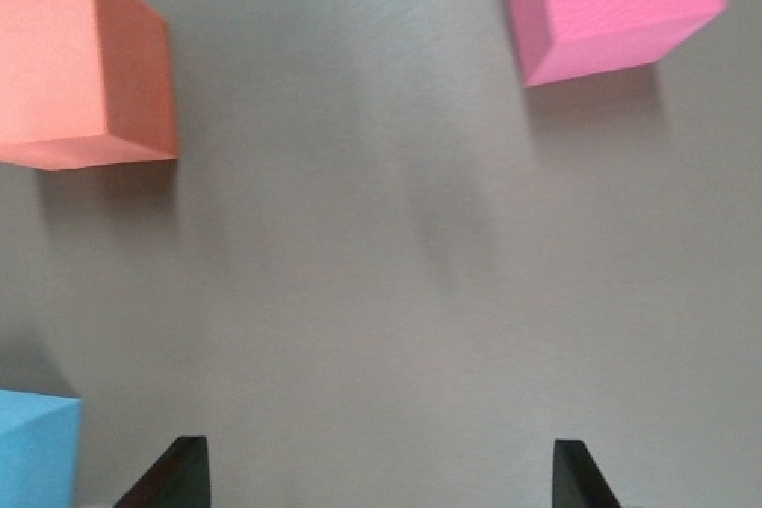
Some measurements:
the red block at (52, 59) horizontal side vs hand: left
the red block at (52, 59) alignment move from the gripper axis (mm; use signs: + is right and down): -115, -125
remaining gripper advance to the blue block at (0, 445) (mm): 49
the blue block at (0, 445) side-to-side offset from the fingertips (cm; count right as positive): -14.4
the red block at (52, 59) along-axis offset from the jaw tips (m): 0.046
